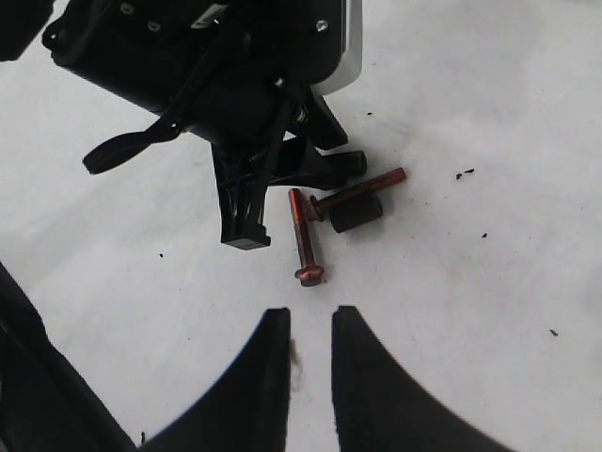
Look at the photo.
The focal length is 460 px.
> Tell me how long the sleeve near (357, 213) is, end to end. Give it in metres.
about 0.04m
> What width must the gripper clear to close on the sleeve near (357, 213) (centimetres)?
about 2cm
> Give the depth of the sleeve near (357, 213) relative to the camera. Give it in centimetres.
about 30cm
